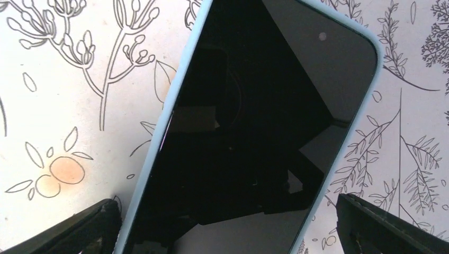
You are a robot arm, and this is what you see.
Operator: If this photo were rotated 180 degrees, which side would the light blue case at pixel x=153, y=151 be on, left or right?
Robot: right
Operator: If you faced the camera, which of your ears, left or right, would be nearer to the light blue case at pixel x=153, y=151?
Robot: right
